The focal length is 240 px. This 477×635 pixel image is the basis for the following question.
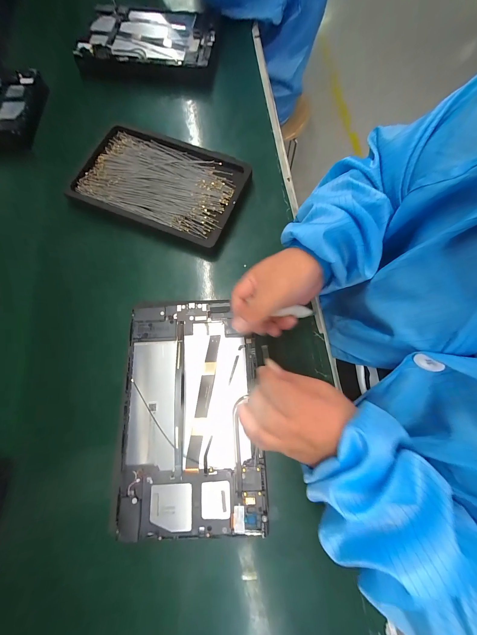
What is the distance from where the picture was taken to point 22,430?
0.936 ft

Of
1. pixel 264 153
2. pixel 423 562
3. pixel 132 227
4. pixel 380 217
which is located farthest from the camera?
pixel 264 153

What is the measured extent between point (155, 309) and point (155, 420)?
12.7cm

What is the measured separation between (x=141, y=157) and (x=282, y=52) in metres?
0.527

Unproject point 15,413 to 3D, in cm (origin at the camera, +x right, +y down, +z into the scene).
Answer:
(-27.4, 11.9, 29.4)

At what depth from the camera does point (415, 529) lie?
163 millimetres

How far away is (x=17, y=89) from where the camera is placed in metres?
0.411

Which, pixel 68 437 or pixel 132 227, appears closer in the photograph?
pixel 68 437

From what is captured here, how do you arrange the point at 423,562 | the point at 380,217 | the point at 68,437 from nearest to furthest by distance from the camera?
the point at 423,562 → the point at 380,217 → the point at 68,437

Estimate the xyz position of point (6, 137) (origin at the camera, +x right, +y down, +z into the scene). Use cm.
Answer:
(-36.9, -28.7, 38.1)

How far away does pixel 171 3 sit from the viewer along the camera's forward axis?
58.8 cm

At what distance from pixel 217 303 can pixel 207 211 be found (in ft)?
0.482

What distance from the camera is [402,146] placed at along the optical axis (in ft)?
0.708

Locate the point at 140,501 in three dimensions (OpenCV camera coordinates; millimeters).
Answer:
(-99, 187, 243)

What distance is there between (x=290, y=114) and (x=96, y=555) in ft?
3.693

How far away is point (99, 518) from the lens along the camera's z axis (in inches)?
10.40

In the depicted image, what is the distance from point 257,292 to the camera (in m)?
0.226

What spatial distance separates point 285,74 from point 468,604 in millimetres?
944

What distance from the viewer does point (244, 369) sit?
0.278 m

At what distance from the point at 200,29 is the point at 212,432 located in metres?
0.678

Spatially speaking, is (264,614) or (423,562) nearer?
(423,562)

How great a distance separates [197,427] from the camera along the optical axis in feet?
0.853

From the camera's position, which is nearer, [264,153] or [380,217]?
[380,217]
